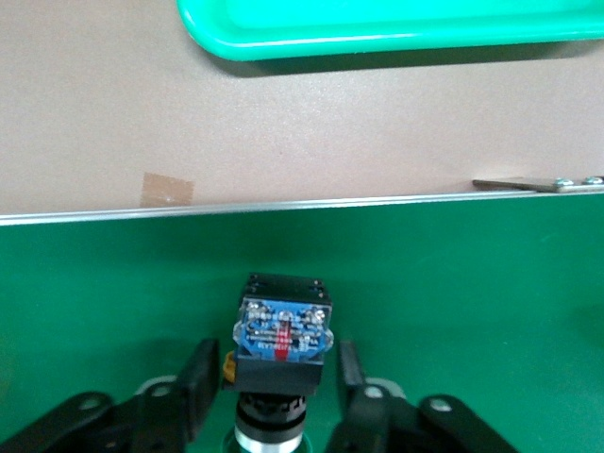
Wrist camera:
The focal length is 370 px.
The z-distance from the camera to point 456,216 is 0.157 m.
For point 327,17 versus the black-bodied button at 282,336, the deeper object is point 327,17.
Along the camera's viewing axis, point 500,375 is 0.173 m out.
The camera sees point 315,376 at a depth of 0.122 m.
